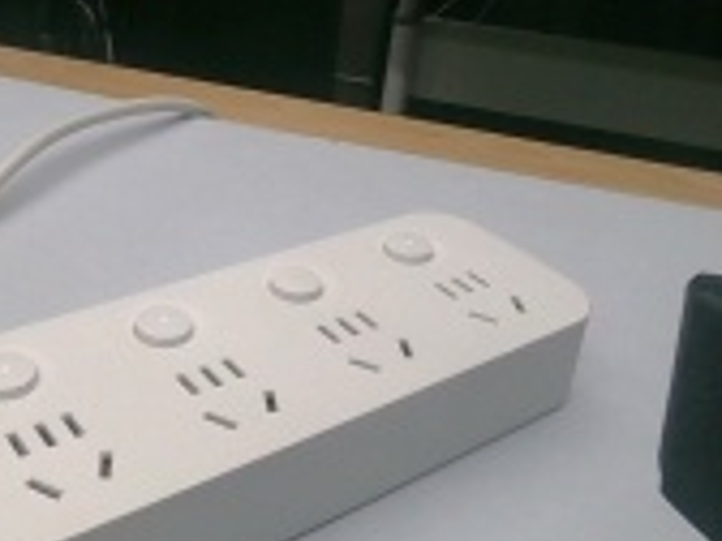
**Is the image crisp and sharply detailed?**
No, the image appears soft and somewhat blurry.

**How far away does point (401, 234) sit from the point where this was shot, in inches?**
~11.4 in.

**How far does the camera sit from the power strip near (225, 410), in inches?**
~8.2 in.

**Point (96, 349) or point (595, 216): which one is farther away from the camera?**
Point (595, 216).

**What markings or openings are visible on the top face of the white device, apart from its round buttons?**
Groups of dark, narrow slots

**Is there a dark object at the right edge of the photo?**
Yes, a dark object is partly visible at the right edge.

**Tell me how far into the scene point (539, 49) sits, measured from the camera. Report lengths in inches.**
~69.1 in.

